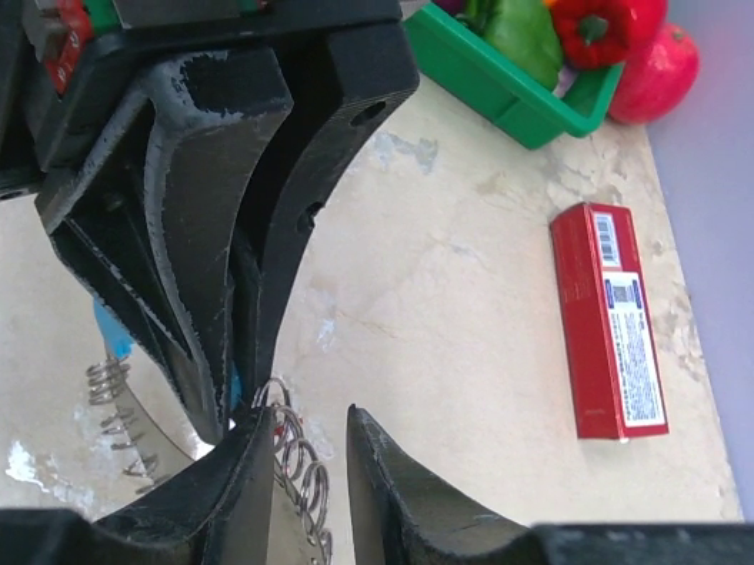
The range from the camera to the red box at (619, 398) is 0.42 metres.
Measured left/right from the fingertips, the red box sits 0.23 metres right.
